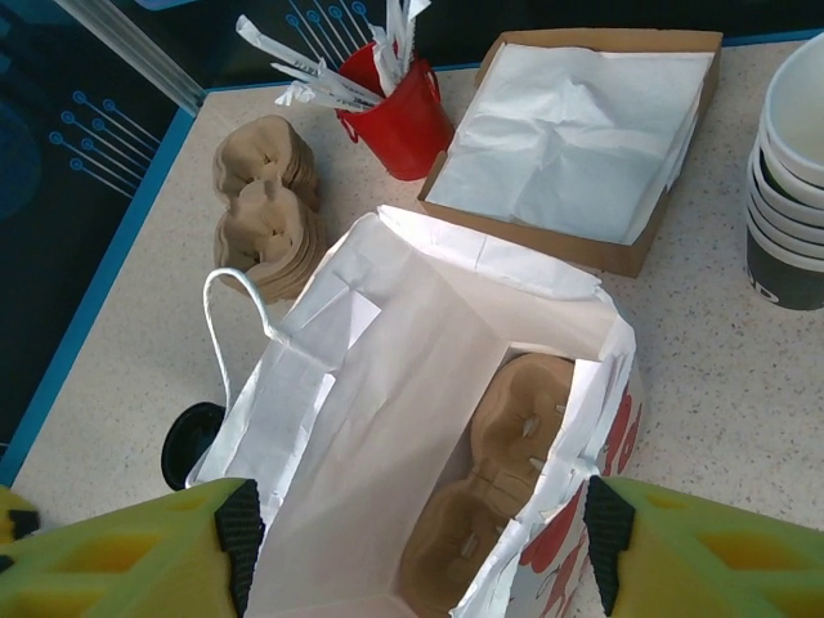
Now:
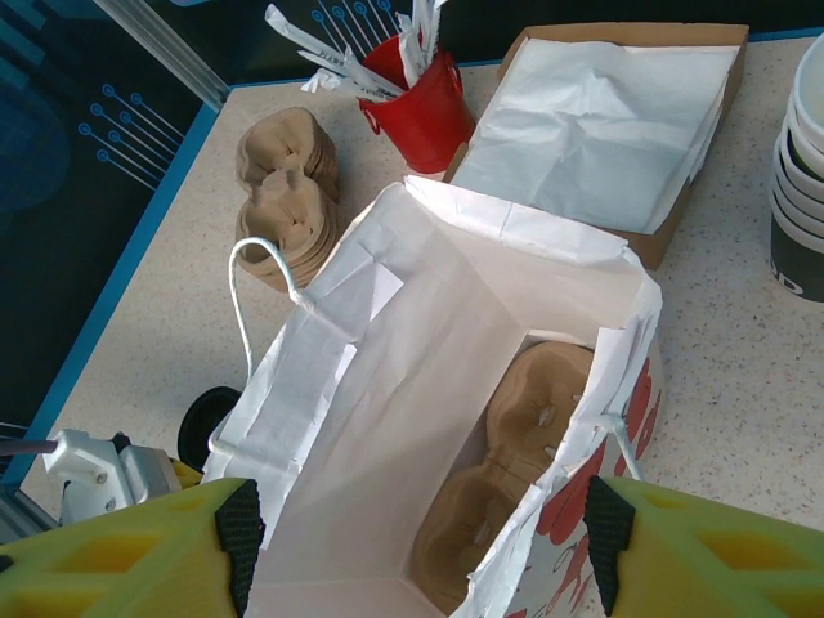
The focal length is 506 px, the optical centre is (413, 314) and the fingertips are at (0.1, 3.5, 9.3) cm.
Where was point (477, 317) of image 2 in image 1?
[457, 335]
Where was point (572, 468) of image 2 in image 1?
[549, 514]
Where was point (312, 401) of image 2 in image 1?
[291, 433]
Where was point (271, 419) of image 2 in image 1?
[249, 455]
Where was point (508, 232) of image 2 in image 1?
[483, 264]
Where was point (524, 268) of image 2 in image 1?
[502, 293]
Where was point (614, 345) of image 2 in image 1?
[591, 378]
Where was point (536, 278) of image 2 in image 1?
[514, 299]
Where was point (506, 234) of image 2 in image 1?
[481, 266]
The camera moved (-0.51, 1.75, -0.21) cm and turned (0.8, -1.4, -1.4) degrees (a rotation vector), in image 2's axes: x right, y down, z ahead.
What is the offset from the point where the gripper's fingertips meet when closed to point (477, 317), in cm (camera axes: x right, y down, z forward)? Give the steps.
Match in image 1: (457, 335)
Lens distortion: small
Without the rotation = (457, 335) rotated by (-0.8, 1.4, 1.4) degrees = (469, 343)
Parallax in y = 343 − 317 = 26 px
Pixels from centre = 343 − 314 = 29 px
Depth = (focal length × move down − pixels from centre × move ahead) / parallax = (506 × 1.75 − 29 × (-0.21)) / 26 = (885.5 − (-6.09)) / 26 = 891.59 / 26 = 34.3 cm
Right of the camera = (x − centre x) × depth / focal length = (477 − 413) × 34.3 / 506 = 4.3 cm
Down from the camera = (y − centre y) × depth / focal length = (317 − 314) × 34.3 / 506 = 0.2 cm
From the fingertips = (right, down, depth) − fingertips = (4.3, 0.2, 34.3) − (0.1, 3.5, 9.3) = (4.2, -3.3, 25.0) cm
Would closing now pinch that exact spot? no
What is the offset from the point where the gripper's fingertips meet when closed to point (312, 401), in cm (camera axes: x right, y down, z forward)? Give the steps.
Match in image 1: (291, 433)
Lens distortion: small
Without the rotation = (291, 433) rotated by (-0.8, 1.4, 1.4) degrees = (301, 437)
Parallax in y = 437 − 401 = 36 px
Pixels from centre = 437 − 314 = 123 px
Depth = (focal length × move down − pixels from centre × move ahead) / parallax = (506 × 1.75 − 123 × (-0.21)) / 36 = (885.5 − (-25.83)) / 36 = 911.33 / 36 = 25.3 cm
Right of the camera = (x − centre x) × depth / focal length = (312 − 413) × 25.3 / 506 = -5.1 cm
Down from the camera = (y − centre y) × depth / focal length = (401 − 314) × 25.3 / 506 = 4.3 cm
From the fingertips = (right, down, depth) − fingertips = (-5.1, 4.3, 25.3) − (0.1, 3.5, 9.3) = (-5.2, 0.8, 16.0) cm
Would closing now pinch that exact spot? no
